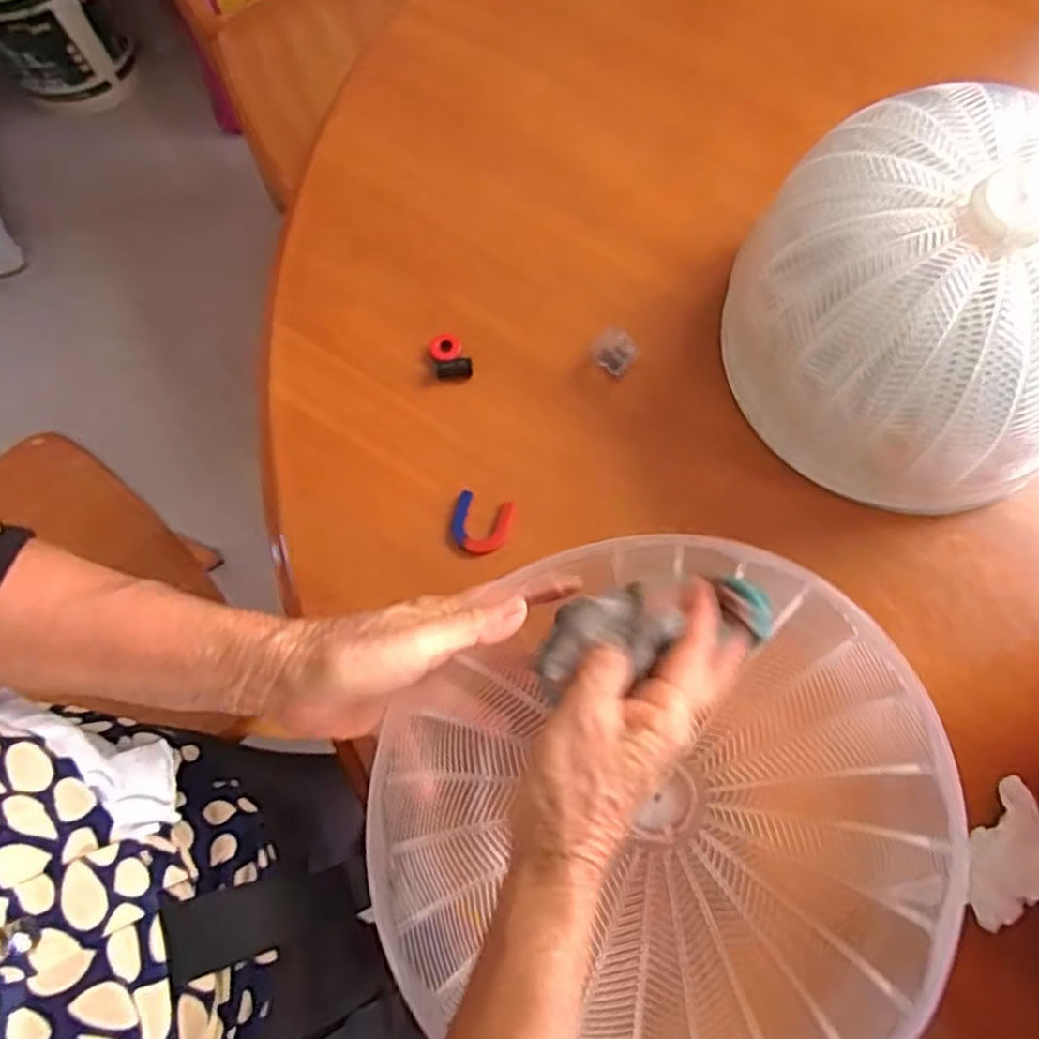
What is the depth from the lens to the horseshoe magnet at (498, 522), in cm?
48.2
